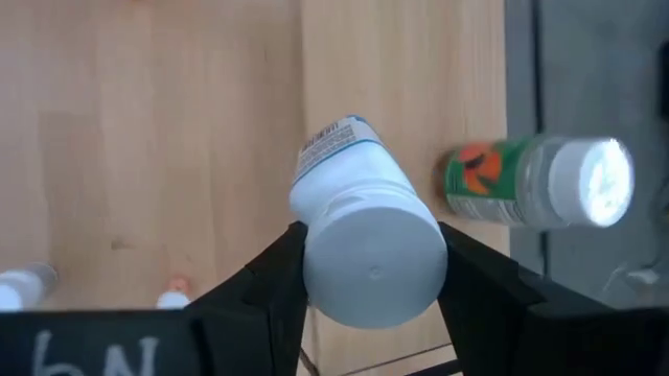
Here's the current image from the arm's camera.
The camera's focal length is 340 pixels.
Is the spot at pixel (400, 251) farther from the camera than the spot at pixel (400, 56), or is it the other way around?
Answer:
The spot at pixel (400, 56).
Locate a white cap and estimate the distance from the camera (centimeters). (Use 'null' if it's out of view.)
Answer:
(375, 267), 8.6 centimeters
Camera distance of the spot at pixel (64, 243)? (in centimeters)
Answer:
30.1 centimeters.
